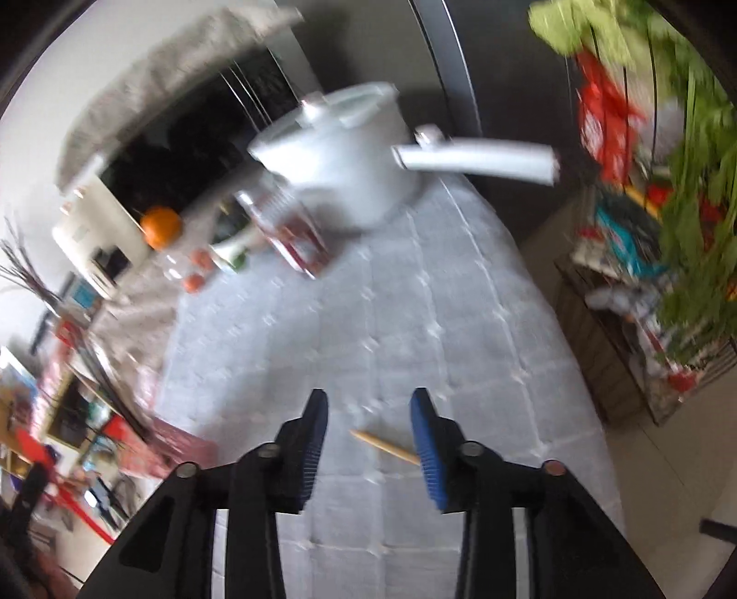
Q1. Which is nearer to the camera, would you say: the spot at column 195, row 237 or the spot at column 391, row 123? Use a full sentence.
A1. Of the spot at column 195, row 237 and the spot at column 391, row 123, nearest the camera position is the spot at column 391, row 123.

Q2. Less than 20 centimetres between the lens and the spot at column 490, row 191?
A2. No

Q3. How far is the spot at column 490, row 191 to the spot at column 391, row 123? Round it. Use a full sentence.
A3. The straight-line distance between the spot at column 490, row 191 and the spot at column 391, row 123 is 29 centimetres.

